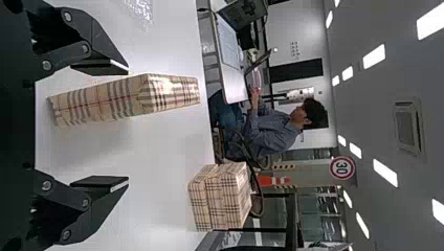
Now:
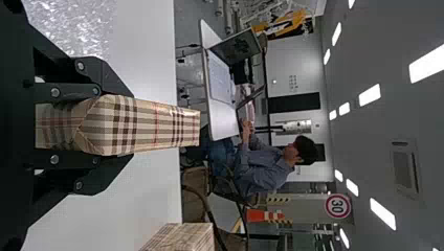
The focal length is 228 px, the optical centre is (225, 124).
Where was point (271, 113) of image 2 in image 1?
[273, 83]
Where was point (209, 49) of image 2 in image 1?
[218, 13]
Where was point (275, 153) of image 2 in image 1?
[283, 117]
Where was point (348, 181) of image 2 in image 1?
[351, 145]
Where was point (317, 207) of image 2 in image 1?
[321, 171]
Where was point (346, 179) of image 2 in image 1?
[349, 143]
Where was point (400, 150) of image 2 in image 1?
[403, 110]
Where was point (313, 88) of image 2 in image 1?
[315, 54]
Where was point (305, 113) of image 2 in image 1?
[307, 80]
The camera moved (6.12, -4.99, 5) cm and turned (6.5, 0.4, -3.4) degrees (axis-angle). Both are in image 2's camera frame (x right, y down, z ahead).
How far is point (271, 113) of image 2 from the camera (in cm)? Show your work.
In image 1: (273, 83)
Lens distortion: small
Without the rotation = (273, 83) rotated by (-6.5, -0.4, 3.4) degrees = (272, 112)
Disparity in x = 272 - 271 = 1 px, too small to triangulate
Depth by eye ≈ 781.0 cm
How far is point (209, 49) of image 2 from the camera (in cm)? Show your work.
In image 1: (218, 13)
Lens distortion: small
Without the rotation = (218, 13) rotated by (-6.5, -0.4, 3.4) degrees = (222, 43)
Disparity in x = 222 - 209 = 13 px
Pixels from centre = 222 - 225 = -3 px
Depth = (focal length · move right - pixels from centre · move ahead) / disparity = (228 · 6.12 - (-3) · 5) / 13 = (1395.36 - (-15)) / 13 = 1410.36 / 13 = 108.5 cm
